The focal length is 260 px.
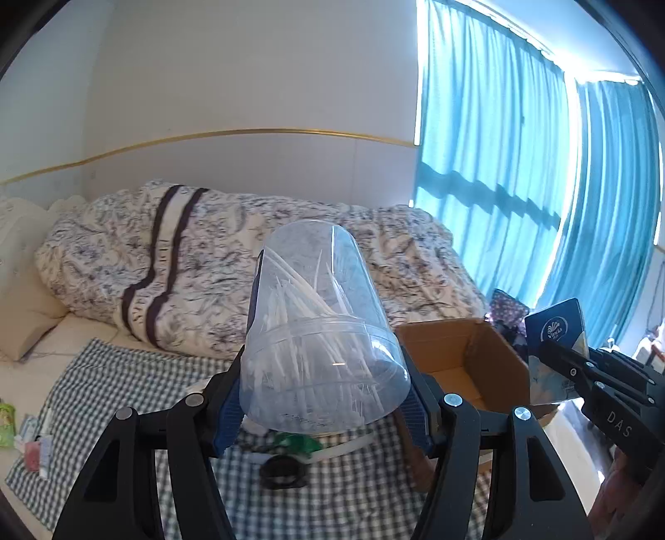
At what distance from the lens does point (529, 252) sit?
1.522 metres

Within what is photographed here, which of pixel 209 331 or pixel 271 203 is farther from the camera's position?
pixel 271 203

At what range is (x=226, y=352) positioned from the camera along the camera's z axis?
533mm

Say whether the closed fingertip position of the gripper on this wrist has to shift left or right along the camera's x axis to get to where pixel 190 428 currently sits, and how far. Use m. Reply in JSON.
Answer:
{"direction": "left", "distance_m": 0.039}

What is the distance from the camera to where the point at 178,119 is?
974 millimetres

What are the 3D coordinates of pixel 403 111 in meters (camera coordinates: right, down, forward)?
(0.417, -0.892, 1.048)

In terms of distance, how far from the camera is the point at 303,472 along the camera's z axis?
300 mm

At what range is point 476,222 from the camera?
1396mm

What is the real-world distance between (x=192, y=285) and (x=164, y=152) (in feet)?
2.953

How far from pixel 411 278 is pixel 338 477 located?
50.9 cm

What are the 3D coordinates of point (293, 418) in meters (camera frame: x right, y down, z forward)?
(-0.011, 0.051, 0.088)

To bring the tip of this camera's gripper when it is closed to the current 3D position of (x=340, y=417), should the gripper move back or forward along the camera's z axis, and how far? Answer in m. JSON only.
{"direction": "back", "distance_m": 0.041}

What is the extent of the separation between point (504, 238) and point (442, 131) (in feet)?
2.783

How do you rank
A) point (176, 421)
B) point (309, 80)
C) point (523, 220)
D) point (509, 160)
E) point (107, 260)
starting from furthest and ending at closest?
1. point (523, 220)
2. point (509, 160)
3. point (309, 80)
4. point (107, 260)
5. point (176, 421)

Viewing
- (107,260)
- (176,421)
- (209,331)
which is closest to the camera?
(176,421)

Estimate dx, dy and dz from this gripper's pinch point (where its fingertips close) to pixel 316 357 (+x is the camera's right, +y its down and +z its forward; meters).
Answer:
(-0.002, -0.012, -0.050)

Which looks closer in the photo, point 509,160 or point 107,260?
point 107,260

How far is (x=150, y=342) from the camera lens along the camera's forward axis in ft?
1.740

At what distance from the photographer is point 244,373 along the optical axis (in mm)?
86

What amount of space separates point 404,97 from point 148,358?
1512mm

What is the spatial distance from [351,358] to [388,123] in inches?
53.01

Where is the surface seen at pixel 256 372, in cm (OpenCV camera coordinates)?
(-2.3, 3.0, 8.3)

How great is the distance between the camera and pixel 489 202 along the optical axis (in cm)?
132.8

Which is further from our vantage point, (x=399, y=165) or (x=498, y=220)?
(x=498, y=220)

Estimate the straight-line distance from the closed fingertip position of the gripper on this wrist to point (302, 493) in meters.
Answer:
0.330

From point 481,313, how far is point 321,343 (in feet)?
2.357

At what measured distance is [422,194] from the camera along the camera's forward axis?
133.0 cm
